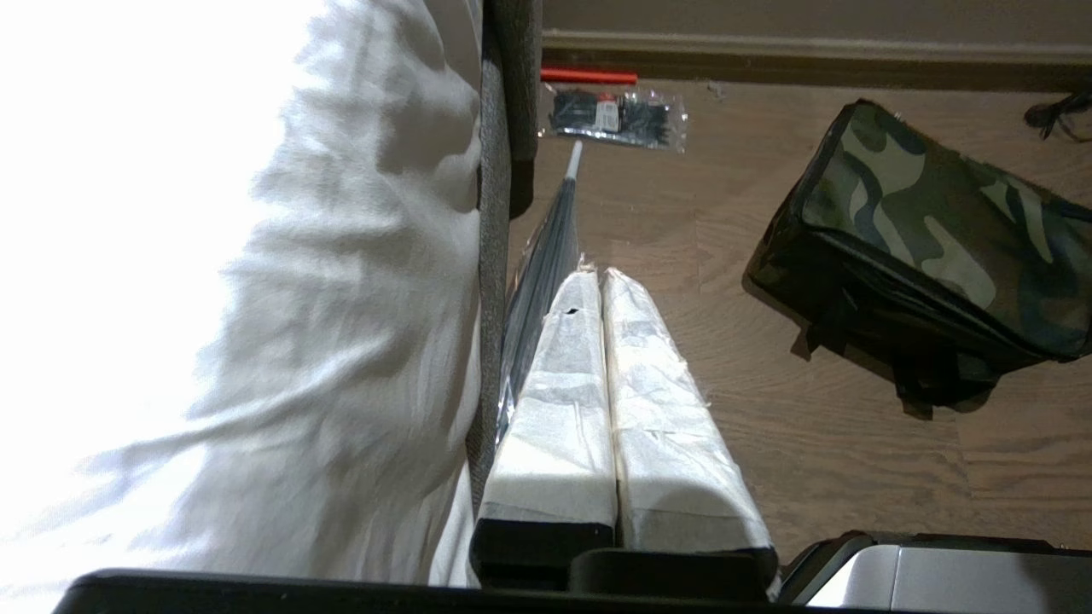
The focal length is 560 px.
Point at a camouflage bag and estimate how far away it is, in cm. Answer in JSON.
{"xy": [923, 254], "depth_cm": 56.3}
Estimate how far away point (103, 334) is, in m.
0.123
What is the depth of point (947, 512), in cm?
64.5
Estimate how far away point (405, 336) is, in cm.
21.0
